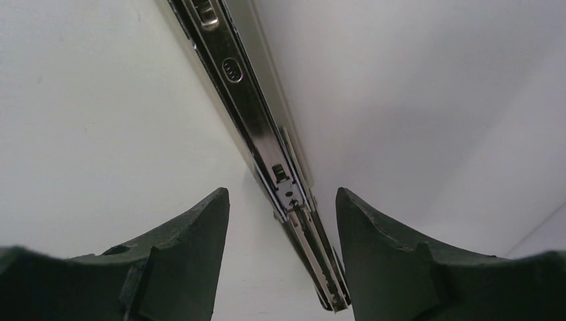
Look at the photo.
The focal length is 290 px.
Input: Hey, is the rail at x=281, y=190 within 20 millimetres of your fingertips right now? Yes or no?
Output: yes
